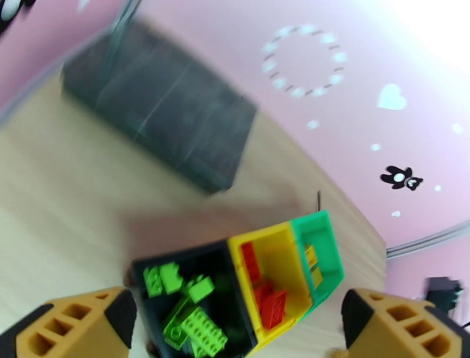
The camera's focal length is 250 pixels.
(1) Along the approach axis only, how far from the fingertips to the flat dark grey compartment tray at (158,118)?
Solution: around 25.6 cm
(2) Along the approach axis only, how far from the fingertips to the yellow bin at (275,252)?
Solution: around 23.2 cm
(3) Along the approach axis only, how far from the fingertips to the black bin at (176,260)?
Solution: around 12.1 cm
(4) Along the approach axis only, how far from the fingertips to the green bin at (314,221)?
Solution: around 29.0 cm
